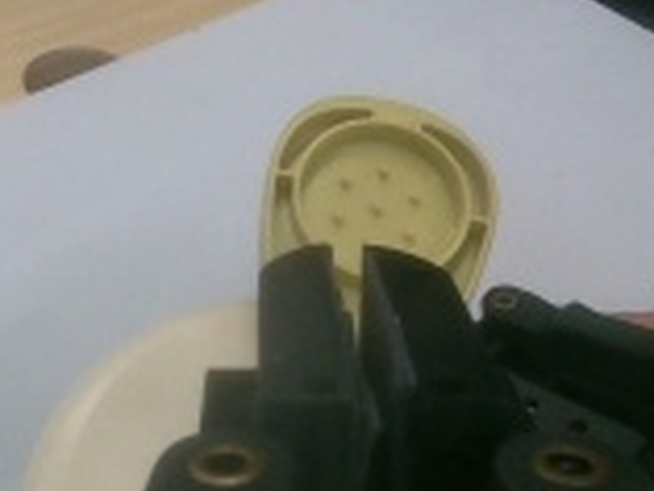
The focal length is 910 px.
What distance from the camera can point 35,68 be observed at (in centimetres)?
39.1

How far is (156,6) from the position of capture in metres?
0.446

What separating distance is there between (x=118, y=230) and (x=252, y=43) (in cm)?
13.4

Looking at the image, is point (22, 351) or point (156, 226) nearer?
point (22, 351)

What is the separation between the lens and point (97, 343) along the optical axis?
0.270 metres

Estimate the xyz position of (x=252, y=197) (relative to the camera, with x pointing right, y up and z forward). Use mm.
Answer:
(-28, 17, 330)

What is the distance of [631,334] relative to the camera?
0.171m

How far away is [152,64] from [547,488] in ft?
1.094

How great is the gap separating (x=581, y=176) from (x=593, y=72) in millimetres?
85

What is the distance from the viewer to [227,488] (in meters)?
0.066

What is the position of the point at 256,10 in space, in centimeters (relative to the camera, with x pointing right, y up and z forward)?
(-3.4, 11.0, 42.4)

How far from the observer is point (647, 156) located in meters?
0.399

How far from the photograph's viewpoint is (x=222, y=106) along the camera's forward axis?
0.365 meters

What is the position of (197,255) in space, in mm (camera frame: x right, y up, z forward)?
(-44, -4, 304)

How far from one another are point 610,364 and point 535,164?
0.222 m

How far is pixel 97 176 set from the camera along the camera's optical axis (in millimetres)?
321

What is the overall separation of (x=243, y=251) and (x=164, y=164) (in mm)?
51

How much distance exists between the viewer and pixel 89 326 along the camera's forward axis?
0.897 ft

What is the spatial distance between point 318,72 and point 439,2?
0.327 feet
